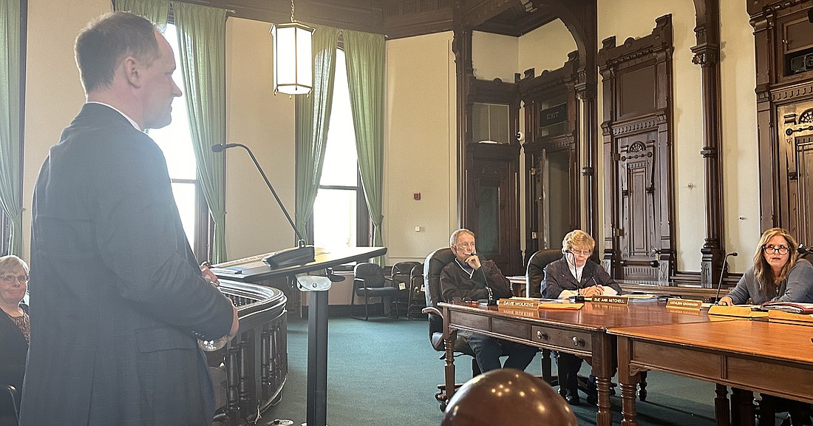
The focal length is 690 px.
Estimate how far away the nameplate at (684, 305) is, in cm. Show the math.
Edge pixels: (666, 303), (702, 306)
Actual size ≈ 20.3 cm
Apparent size = √((702 − 666)² + (306 − 303)²) = 36 px
Depth = focal length × actual size ÷ apparent size = 690 × 20.3 ÷ 36 = 389.1 cm
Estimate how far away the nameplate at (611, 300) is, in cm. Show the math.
Edge pixels: (590, 300), (628, 300)
Actual size ≈ 23.5 cm
Apparent size = 628 − 590 = 38 px
Depth = focal length × actual size ÷ apparent size = 690 × 23.5 ÷ 38 = 426.7 cm
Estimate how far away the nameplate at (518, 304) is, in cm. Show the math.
Edge pixels: (497, 302), (538, 304)
Actual size ≈ 24.9 cm
Apparent size = √((538 − 497)² + (304 − 302)²) = 41 px
Depth = focal length × actual size ÷ apparent size = 690 × 24.9 ÷ 41 = 419.0 cm
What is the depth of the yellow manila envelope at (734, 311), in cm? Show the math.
Edge pixels: (708, 310), (767, 312)
Actual size ≈ 30.1 cm
Apparent size = √((767 − 708)² + (312 − 310)²) = 59 px
Depth = focal length × actual size ÷ apparent size = 690 × 30.1 ÷ 59 = 352.0 cm
